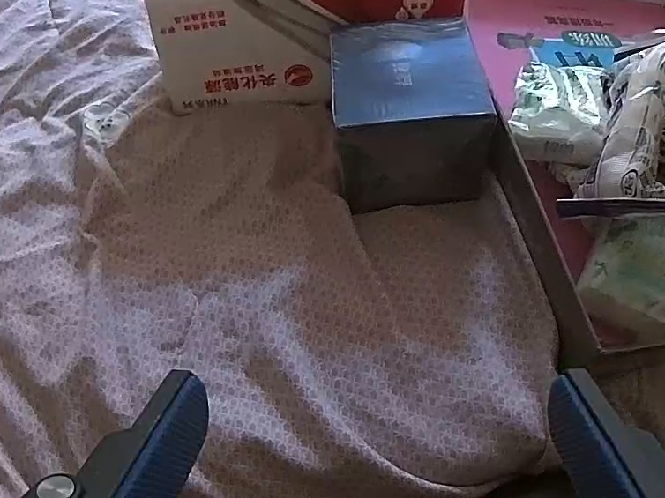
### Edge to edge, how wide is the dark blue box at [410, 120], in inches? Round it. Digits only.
3

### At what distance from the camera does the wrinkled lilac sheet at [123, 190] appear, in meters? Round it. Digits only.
0.27

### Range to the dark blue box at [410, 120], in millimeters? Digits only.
236

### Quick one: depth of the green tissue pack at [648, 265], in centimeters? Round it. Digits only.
21

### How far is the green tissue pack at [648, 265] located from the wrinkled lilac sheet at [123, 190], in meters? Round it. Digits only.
0.26

